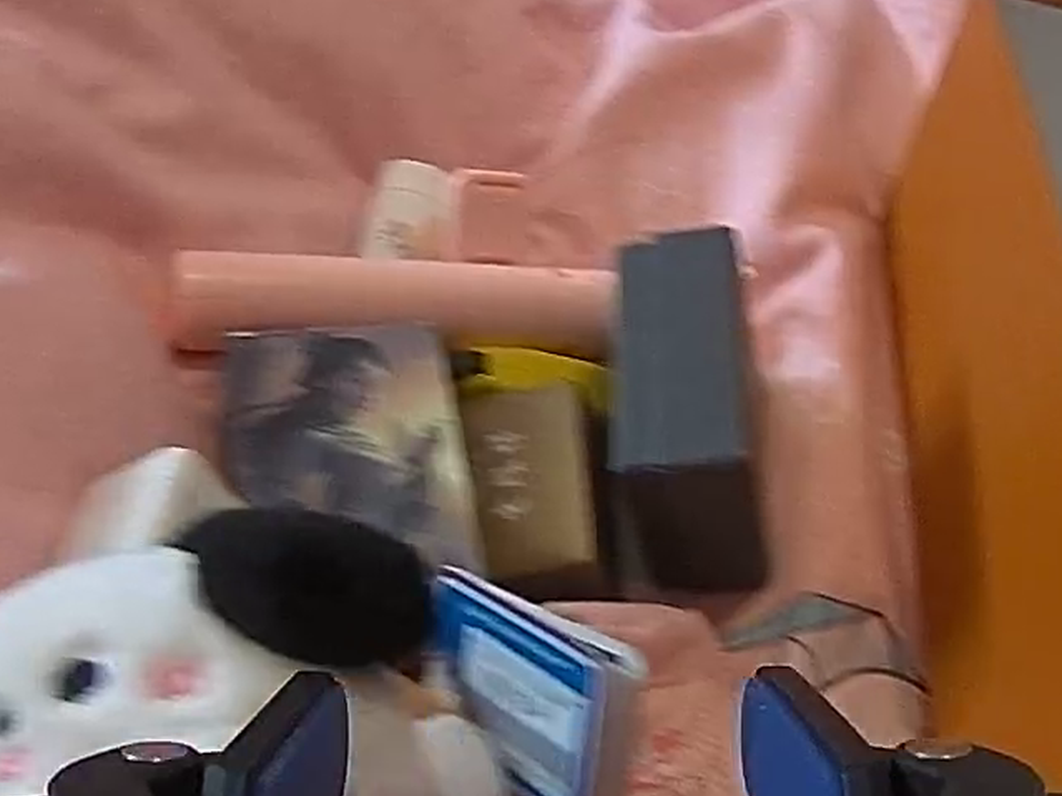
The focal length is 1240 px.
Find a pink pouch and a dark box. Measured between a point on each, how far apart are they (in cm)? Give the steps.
Pink pouch: at (687, 791), depth ~ 32.5 cm
Dark box: at (687, 401), depth ~ 32.2 cm
Offset across the image ~ 10.6 cm
Depth offset = 32.5 - 32.2 = 0.3 cm
Distance = sqrt(offset across the image**2 + depth offset**2) = sqrt(10.6**2 + 0.3**2) = 10.6 cm
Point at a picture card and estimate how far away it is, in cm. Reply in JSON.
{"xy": [346, 426], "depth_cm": 32.1}
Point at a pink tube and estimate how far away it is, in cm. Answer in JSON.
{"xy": [379, 293], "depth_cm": 35.2}
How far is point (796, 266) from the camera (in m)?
0.430
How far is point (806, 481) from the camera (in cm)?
38.4
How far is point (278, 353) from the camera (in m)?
0.332
